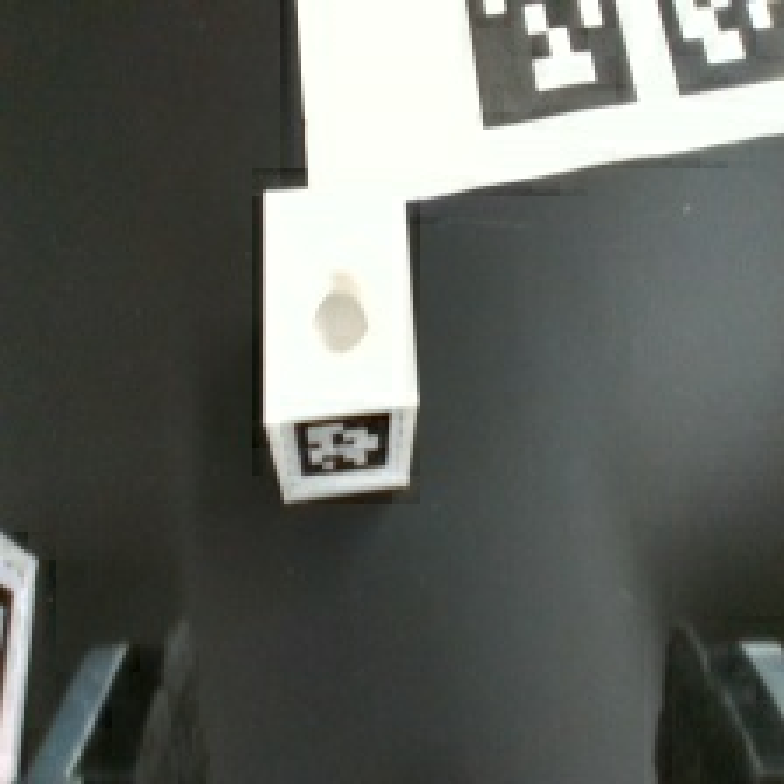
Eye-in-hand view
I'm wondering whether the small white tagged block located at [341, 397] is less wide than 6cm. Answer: Yes.
